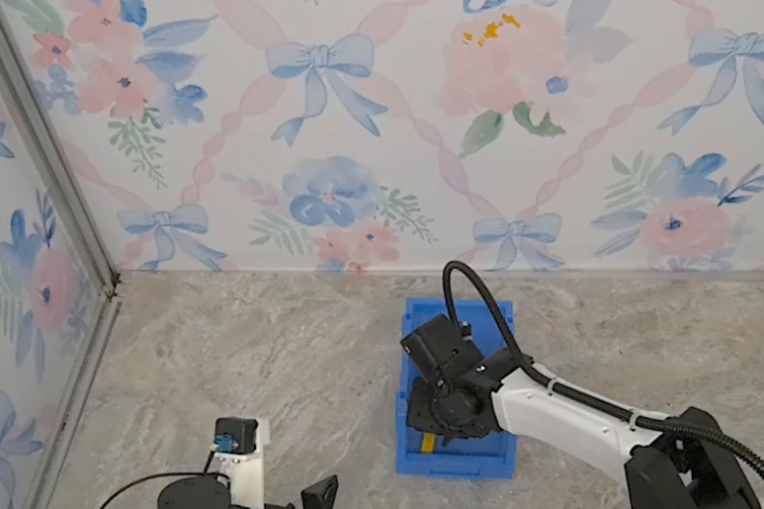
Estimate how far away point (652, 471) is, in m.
0.582
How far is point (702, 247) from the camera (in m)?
1.222
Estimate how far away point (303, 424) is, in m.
1.044
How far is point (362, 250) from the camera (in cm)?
122.4
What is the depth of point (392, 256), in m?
1.233
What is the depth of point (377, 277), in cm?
123.0
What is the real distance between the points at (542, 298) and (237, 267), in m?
0.515
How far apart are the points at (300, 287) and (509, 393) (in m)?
0.585
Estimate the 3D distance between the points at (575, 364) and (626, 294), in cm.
17.7
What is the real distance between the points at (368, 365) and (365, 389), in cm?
4.7
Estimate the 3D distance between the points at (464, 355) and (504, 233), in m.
0.443
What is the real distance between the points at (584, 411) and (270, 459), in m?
0.504
